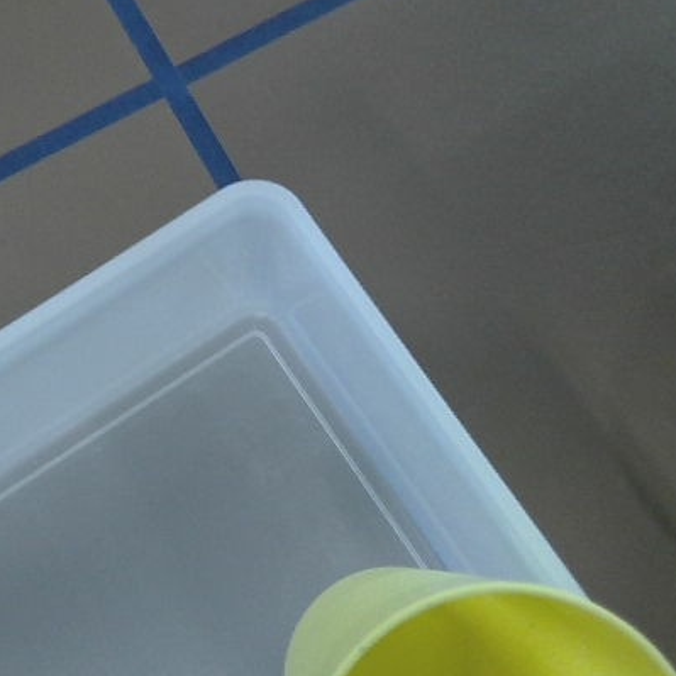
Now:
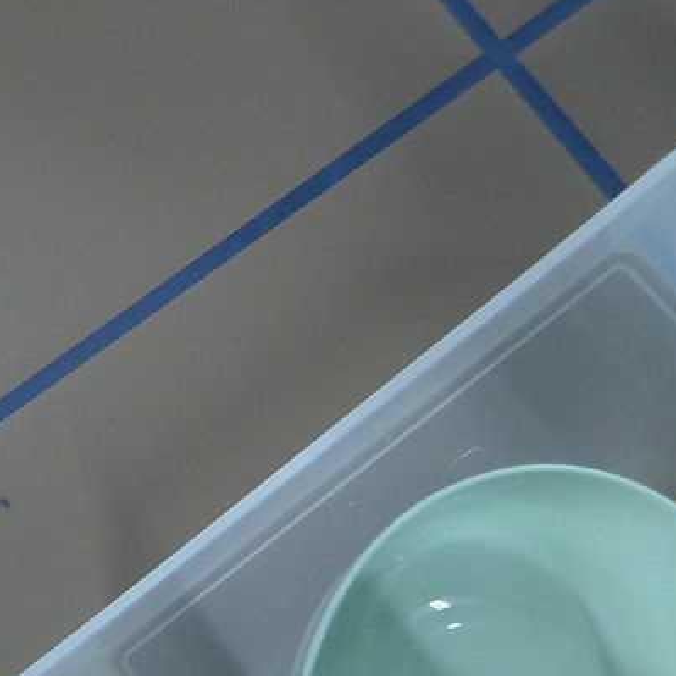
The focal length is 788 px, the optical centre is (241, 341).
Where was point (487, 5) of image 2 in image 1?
[165, 27]
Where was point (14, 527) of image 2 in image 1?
out of view
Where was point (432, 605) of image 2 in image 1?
out of view
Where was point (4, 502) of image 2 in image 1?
out of view
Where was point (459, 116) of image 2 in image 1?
[115, 142]
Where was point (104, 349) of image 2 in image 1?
out of view
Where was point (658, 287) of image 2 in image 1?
[294, 363]
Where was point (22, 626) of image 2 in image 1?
out of view
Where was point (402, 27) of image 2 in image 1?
[70, 36]
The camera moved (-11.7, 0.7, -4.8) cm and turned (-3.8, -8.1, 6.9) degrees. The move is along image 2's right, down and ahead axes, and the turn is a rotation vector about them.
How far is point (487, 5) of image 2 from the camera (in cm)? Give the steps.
In image 1: (165, 27)
Lens distortion: small
Corrected for the turn = (165, 27) rotated by (3.8, 8.1, -6.9) degrees = (235, -28)
Disparity in x = 235 − 487 = -252 px
Pixels from centre = 235 − 241 = -6 px
Depth = (focal length × move right − pixels from centre × move ahead) / disparity = (788 × (-11.7) − (-6) × (-4.8)) / (-252) = (-9219.6 − 28.8) / (-252) = -9248.4 / (-252) = 36.7 cm
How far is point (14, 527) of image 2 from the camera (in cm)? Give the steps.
In image 1: out of view, so can't triangulate
Estimated depth ≈ 38.4 cm
